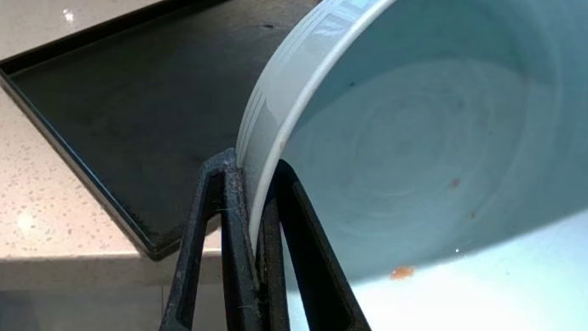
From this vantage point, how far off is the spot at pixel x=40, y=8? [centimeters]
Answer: 50.7 cm
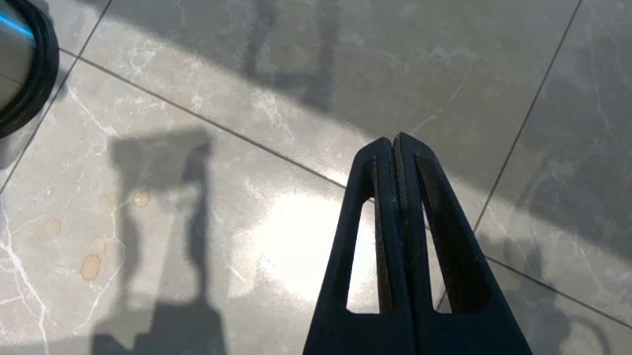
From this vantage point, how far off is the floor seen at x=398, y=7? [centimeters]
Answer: 66.7 cm
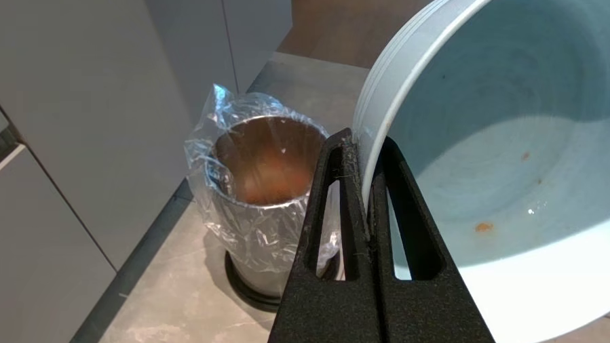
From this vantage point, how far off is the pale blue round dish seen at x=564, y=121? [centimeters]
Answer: 19.7 cm
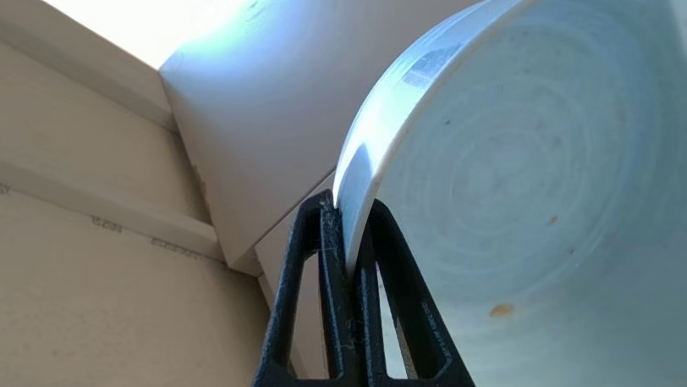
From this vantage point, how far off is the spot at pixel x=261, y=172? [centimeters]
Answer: 53.3 cm
